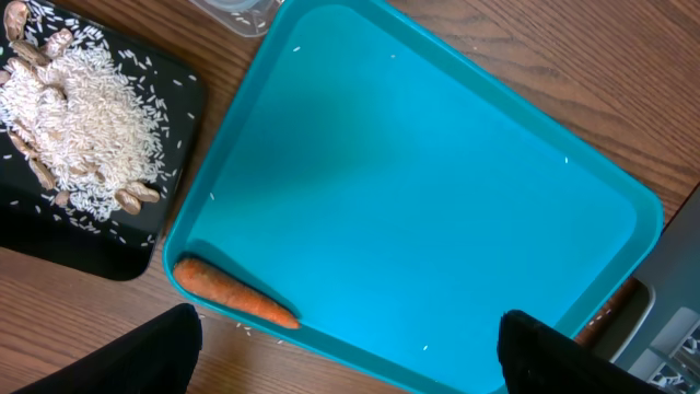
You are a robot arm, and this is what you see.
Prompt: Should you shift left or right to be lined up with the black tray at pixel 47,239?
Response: The black tray at pixel 47,239? left.

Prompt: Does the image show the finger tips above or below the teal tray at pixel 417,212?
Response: In the image, the finger tips are below the teal tray at pixel 417,212.

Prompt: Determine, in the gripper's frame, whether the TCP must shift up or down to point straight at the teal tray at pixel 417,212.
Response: Move down.

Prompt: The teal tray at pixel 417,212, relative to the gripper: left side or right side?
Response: Right for the teal tray at pixel 417,212.

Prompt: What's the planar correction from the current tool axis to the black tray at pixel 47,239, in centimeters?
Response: Move 25.8 cm left and 9.1 cm down.

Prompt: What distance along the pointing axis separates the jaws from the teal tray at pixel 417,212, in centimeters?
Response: Roughly 22.0 cm.

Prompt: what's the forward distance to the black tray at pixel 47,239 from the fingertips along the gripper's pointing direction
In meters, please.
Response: The black tray at pixel 47,239 is 0.183 m ahead.

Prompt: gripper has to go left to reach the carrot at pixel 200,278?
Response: Yes

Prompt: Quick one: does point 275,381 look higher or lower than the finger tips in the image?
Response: Point 275,381 is lower in the image.

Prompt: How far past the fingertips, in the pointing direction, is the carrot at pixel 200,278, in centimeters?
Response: 17.2 cm in the pointing direction.

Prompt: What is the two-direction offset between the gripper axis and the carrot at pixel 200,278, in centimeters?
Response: Shift 12.9 cm left and 12.4 cm down.

